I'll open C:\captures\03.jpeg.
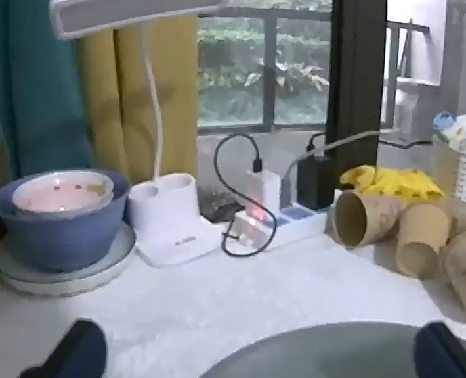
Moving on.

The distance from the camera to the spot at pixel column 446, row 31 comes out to 69.2 cm.
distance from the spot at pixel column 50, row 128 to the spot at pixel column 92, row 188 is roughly 9.6 cm
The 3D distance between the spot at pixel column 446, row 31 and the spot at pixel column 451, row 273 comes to 53.2 cm.
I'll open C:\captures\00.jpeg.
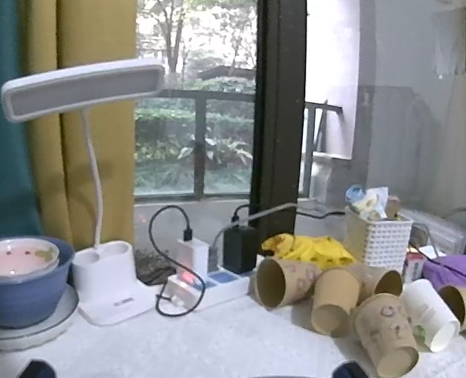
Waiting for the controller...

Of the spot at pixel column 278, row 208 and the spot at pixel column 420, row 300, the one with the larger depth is the spot at pixel column 278, row 208.
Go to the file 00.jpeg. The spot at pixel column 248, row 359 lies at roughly 39.1 cm from the camera.
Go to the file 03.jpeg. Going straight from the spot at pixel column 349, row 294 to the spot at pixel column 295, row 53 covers 42.2 cm.
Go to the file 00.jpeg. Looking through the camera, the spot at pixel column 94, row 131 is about 45.6 cm away.
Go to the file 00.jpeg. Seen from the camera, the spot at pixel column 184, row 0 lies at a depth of 60.4 cm.
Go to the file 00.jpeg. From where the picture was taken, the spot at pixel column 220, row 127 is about 69.5 cm away.
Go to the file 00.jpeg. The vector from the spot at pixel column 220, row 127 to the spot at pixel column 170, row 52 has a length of 17.0 cm.
